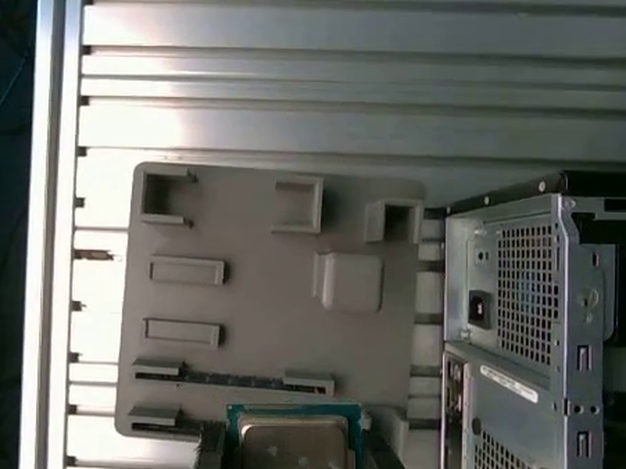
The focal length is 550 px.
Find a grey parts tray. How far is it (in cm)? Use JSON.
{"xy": [271, 282], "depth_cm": 41.1}
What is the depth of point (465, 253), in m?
0.399
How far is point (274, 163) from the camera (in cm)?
42.1
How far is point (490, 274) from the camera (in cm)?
35.8
